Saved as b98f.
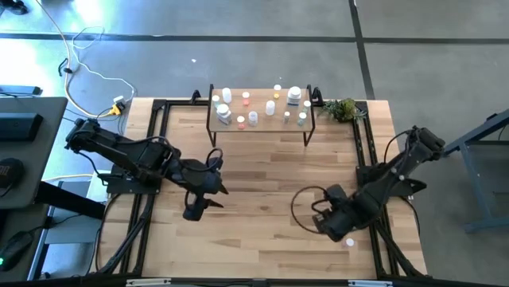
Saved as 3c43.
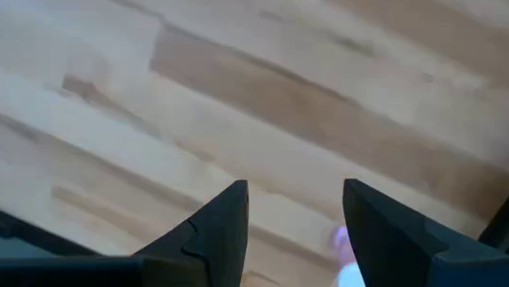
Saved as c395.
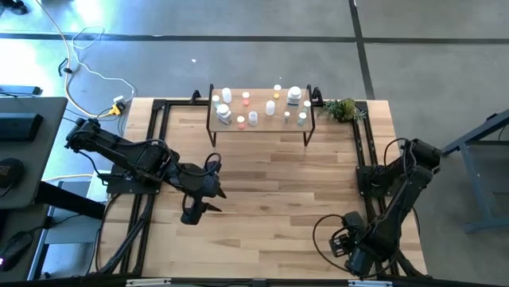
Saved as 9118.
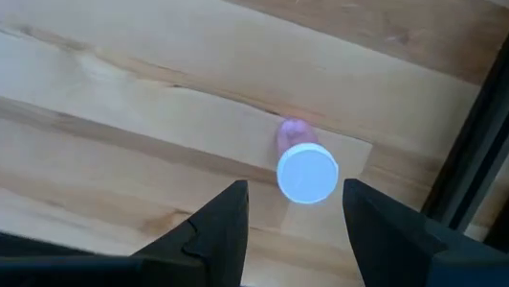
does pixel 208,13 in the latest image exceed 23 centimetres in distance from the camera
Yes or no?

No.

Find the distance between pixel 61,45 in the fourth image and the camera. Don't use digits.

Eighteen centimetres.

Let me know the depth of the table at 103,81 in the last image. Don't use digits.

Eighteen centimetres.

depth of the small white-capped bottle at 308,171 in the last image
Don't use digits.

Thirteen centimetres.

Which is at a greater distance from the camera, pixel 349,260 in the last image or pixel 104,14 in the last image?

Pixel 349,260 in the last image.

